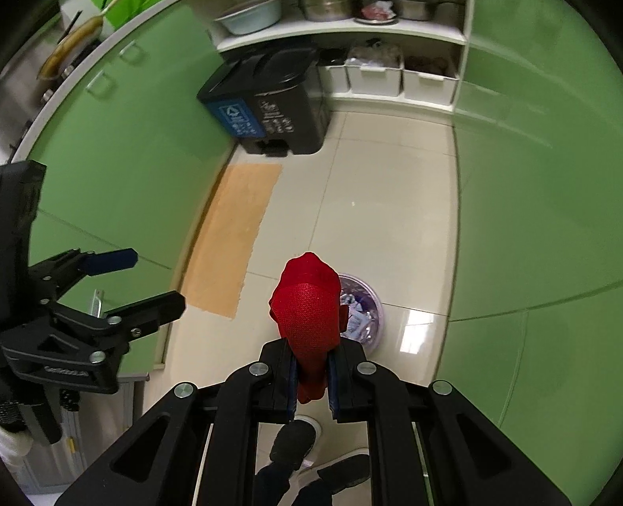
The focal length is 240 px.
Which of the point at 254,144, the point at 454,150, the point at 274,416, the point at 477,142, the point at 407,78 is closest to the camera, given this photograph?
the point at 274,416

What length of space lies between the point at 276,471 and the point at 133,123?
1120mm

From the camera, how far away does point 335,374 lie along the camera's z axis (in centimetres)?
7.6

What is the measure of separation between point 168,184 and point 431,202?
2.920 feet

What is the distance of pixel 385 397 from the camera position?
6.0cm

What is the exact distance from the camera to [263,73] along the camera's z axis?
1.960 ft

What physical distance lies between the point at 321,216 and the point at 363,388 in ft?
2.484

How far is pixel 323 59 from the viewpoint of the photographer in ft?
2.493

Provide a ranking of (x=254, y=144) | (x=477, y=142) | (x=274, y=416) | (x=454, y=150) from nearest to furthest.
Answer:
1. (x=274, y=416)
2. (x=477, y=142)
3. (x=454, y=150)
4. (x=254, y=144)

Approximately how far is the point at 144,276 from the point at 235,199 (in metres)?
0.454

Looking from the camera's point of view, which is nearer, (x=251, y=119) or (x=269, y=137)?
(x=251, y=119)

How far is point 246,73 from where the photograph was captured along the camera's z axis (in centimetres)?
62.0

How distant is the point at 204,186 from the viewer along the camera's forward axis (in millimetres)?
886

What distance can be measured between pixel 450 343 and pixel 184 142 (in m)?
1.040

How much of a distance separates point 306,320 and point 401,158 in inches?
34.57

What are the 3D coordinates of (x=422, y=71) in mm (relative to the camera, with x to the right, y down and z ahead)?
(424, -705, 666)

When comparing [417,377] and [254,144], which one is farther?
[254,144]

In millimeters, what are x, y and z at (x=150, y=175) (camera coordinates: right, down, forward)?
(-510, -252, 623)

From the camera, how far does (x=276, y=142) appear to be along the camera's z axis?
2.945 feet

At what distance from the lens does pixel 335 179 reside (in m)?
0.841

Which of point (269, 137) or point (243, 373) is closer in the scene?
point (243, 373)

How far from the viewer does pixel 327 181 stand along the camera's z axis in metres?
0.844

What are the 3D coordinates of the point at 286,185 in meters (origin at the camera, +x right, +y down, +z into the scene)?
(-0.093, -0.251, 0.881)
